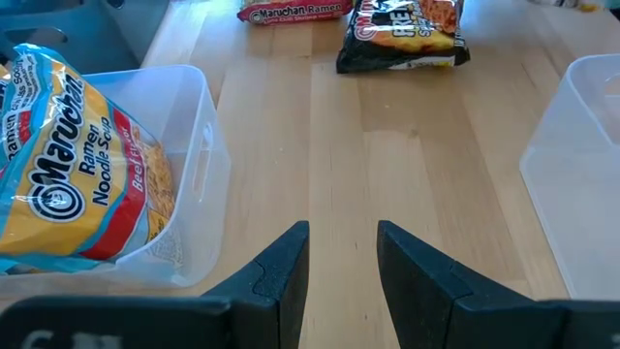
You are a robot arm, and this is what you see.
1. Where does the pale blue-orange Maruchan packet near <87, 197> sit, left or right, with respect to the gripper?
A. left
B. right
A.
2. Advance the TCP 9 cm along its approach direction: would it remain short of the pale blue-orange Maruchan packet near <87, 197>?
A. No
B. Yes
A.
